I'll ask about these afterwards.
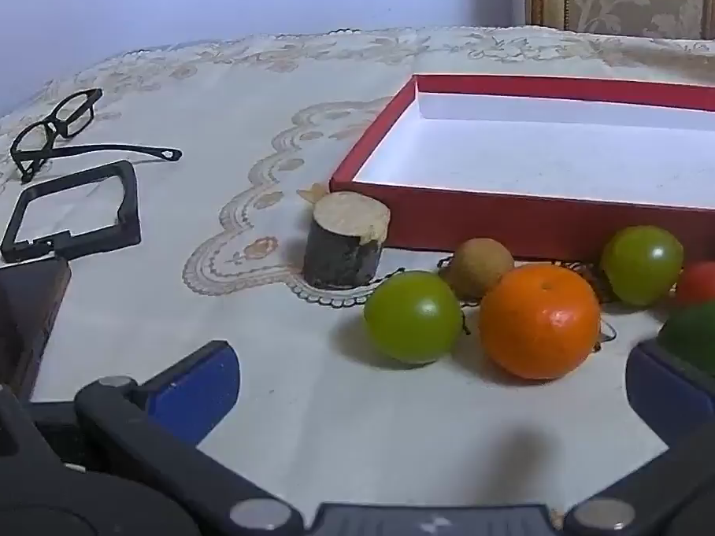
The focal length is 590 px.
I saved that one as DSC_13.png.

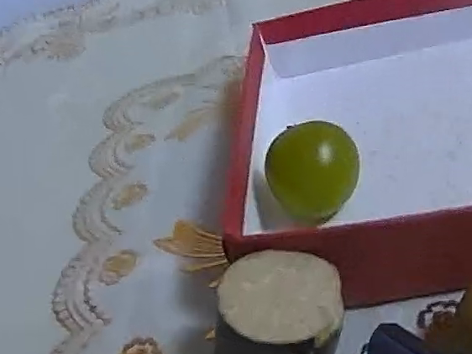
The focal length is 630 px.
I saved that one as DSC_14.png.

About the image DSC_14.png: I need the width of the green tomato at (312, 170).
About 3.6 cm, judging by the image.
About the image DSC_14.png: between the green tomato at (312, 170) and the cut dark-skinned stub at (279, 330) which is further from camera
The green tomato sits farther back.
